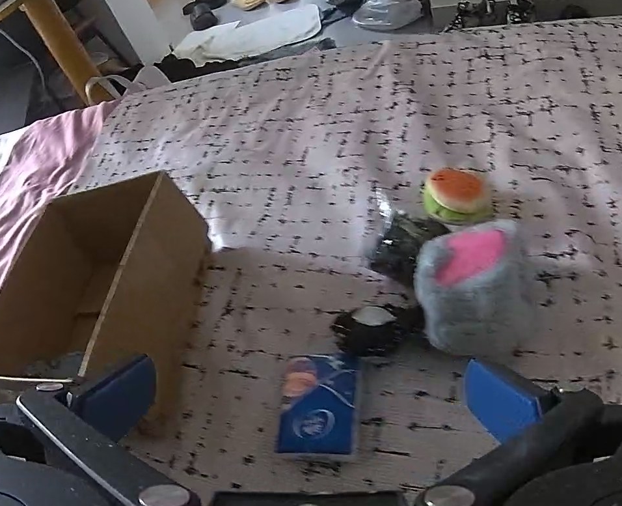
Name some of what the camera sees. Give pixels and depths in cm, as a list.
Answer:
- burger-shaped toy [458, 196]: 35.3 cm
- bedspread [555, 104]: 41.6 cm
- blue tissue pack [321, 413]: 28.8 cm
- open cardboard box [159, 267]: 35.3 cm

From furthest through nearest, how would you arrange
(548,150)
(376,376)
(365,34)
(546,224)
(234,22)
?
1. (234,22)
2. (365,34)
3. (548,150)
4. (546,224)
5. (376,376)

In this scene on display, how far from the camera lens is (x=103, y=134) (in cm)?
68.5

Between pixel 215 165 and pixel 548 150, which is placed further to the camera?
pixel 215 165

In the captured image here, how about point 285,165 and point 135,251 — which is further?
point 285,165

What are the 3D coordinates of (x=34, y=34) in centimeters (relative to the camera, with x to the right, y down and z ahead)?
(-84.8, -66.3, 120.0)

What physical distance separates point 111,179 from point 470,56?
487mm

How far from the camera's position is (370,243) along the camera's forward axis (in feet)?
1.280

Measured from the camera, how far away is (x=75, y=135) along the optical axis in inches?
28.62

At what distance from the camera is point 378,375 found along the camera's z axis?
31.1 cm

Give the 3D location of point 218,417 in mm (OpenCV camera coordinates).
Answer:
(-67, 119, 333)

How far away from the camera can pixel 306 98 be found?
1.849 ft

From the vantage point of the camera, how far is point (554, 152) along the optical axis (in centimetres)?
38.9

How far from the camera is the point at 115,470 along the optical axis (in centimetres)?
6.2

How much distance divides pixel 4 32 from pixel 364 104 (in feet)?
4.174

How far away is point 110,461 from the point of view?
0.064 metres

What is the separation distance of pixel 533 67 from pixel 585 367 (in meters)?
0.337

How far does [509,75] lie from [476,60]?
0.164 ft
